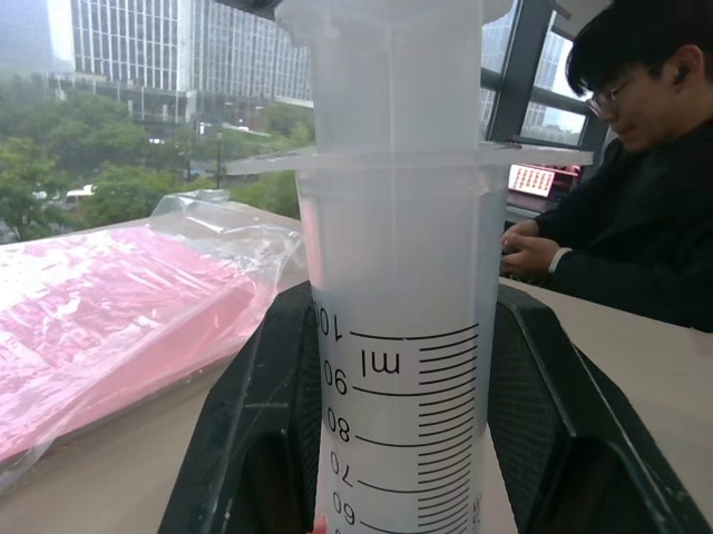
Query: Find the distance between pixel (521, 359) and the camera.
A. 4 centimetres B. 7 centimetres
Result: B. 7 centimetres
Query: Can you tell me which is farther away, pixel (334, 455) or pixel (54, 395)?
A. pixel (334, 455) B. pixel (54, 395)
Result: B. pixel (54, 395)
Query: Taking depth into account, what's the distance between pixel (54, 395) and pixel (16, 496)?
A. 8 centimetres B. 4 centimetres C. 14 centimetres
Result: B. 4 centimetres
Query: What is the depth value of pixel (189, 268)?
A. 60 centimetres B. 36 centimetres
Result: B. 36 centimetres
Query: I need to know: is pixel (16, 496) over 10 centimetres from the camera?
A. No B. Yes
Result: B. Yes
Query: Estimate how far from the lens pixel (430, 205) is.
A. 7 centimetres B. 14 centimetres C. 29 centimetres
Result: A. 7 centimetres
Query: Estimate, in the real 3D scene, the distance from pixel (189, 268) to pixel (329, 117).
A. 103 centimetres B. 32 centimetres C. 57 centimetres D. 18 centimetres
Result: B. 32 centimetres
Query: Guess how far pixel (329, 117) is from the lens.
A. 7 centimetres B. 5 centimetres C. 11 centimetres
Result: A. 7 centimetres
